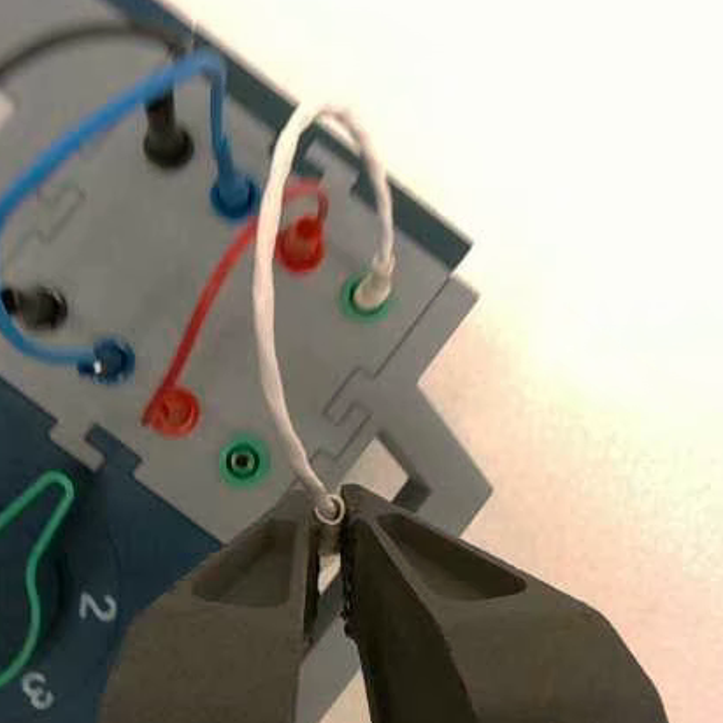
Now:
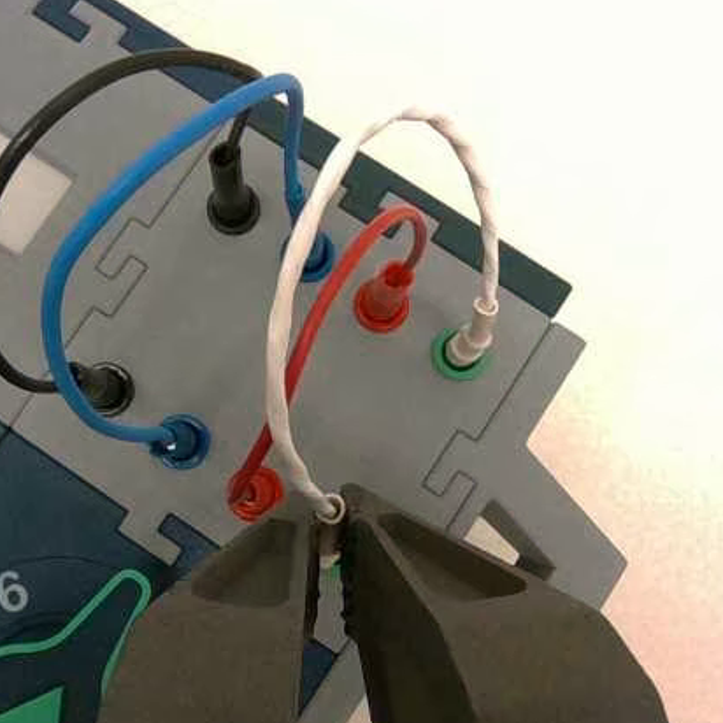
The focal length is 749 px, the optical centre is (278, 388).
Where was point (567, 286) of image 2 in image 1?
[467, 245]
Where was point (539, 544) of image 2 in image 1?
[420, 470]
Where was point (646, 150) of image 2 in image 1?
[573, 108]
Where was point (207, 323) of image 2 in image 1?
[138, 253]
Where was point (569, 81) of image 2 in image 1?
[509, 33]
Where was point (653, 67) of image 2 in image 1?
[590, 26]
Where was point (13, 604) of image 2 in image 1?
out of view
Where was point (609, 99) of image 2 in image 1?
[545, 54]
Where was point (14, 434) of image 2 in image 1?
out of view
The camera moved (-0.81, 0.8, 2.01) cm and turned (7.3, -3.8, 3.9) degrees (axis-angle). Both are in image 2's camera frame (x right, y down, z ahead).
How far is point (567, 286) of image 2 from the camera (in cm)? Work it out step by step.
Match in image 1: (467, 245)
Lens distortion: small
With the camera's turn undone = (467, 245) rotated by (-7.3, 3.8, -3.9) degrees = (510, 326)
Shift in x = 510 - 567 = -57 px
Pixels from centre = 510 - 278 = 232 px
Depth = (focal length * move right - pixels from centre * move ahead) / shift = (749 * (-0.81) - 232 * 2.01) / (-57) = (-606.69 - 466.32) / (-57) = -1073.01 / (-57) = 18.8 cm
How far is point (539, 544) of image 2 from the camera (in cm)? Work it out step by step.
Match in image 1: (420, 470)
Lens distortion: small
With the camera's turn undone = (420, 470) rotated by (-7.3, 3.8, -3.9) degrees = (485, 558)
Shift in x = 485 - 539 = -54 px
Pixels from centre = 485 - 278 = 207 px
Depth = (focal length * move right - pixels from centre * move ahead) / shift = (749 * (-0.81) - 207 * 2.01) / (-54) = (-606.69 - 416.07) / (-54) = -1022.76 / (-54) = 18.9 cm
